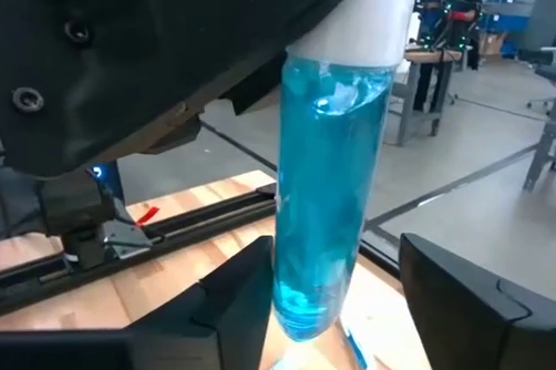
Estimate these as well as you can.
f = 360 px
How far do the fingertips need to slide left or right to match up with the small blue tube at (x=317, y=206)?
0.9 cm to the left
On the wrist camera, does the arm need to shift up or down to be pointed dead at the small blue tube at (x=317, y=206)?
A: down
B: up
B
